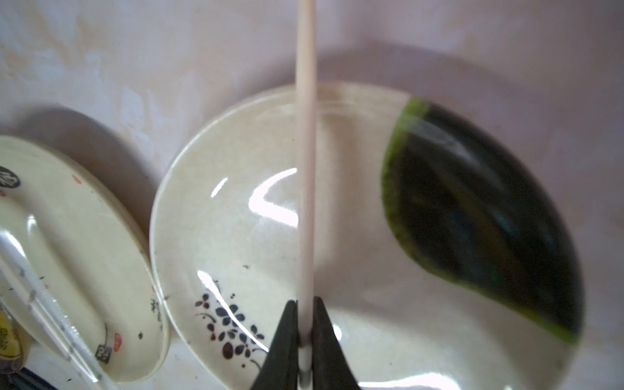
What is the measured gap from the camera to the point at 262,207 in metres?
0.095

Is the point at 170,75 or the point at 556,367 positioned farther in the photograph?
the point at 170,75

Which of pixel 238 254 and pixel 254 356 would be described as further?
pixel 238 254

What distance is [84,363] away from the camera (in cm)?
14.0

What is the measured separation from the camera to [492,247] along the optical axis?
0.228 feet

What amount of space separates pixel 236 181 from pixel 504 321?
108 mm

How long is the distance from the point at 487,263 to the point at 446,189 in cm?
2.8

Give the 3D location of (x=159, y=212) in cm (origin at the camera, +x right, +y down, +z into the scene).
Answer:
(-6.1, 1.0, 9.2)

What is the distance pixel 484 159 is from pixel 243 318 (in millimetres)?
124

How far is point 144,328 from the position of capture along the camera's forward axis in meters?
0.143

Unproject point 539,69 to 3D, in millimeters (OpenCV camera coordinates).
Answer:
(69, -32, 64)

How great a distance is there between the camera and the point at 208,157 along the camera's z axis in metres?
0.085

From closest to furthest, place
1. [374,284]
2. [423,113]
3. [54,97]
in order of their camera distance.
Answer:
[423,113]
[374,284]
[54,97]

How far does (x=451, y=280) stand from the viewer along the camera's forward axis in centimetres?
8.0

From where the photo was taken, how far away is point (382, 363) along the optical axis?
10.2 cm

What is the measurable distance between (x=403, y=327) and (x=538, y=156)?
0.077m

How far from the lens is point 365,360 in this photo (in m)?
0.104
